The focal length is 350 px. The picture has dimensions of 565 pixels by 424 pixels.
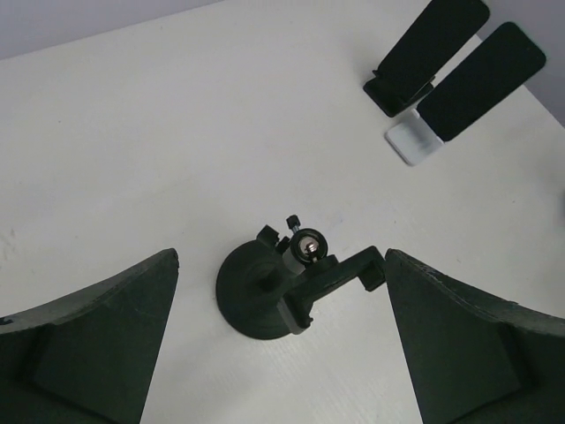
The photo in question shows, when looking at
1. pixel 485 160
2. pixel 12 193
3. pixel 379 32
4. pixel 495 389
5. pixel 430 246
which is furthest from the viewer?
pixel 379 32

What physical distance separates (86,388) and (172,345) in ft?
0.969

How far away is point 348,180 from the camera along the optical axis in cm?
47.5

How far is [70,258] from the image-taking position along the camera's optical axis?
0.364 m

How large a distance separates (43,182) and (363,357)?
0.412m

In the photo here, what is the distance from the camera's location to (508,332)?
6.8 centimetres

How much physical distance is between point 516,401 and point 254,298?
12.85 inches

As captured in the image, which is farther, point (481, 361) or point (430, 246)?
point (430, 246)

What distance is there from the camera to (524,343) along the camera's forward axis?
6.3 cm

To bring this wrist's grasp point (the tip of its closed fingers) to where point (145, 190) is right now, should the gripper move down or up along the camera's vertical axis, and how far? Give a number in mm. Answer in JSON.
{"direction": "up", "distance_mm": 49}

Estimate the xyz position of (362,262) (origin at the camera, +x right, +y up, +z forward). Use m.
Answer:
(0.051, -0.030, 0.227)

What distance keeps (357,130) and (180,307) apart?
345 mm

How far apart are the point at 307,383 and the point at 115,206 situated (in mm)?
292

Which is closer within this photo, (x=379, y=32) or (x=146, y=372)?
(x=146, y=372)

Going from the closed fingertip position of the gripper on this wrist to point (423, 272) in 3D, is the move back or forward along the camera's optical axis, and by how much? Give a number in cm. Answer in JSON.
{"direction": "back", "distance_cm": 3.7}

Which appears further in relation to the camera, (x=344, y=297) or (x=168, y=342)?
(x=344, y=297)

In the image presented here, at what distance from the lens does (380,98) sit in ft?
1.747

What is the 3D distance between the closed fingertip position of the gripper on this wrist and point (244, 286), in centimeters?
24.6

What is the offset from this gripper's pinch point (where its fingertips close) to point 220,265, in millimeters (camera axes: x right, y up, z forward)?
(-72, -38, 247)

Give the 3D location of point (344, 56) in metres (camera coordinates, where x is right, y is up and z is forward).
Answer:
(0.098, 0.261, 0.561)

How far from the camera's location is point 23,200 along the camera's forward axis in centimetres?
37.4

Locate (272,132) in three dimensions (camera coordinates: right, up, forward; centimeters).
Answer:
(-1.7, 11.6, 47.7)

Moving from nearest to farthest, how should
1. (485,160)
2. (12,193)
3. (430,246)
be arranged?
(12,193) → (430,246) → (485,160)

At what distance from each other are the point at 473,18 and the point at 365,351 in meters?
0.423

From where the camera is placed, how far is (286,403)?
0.359 m

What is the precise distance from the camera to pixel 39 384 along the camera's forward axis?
67mm

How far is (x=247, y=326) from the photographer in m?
0.373
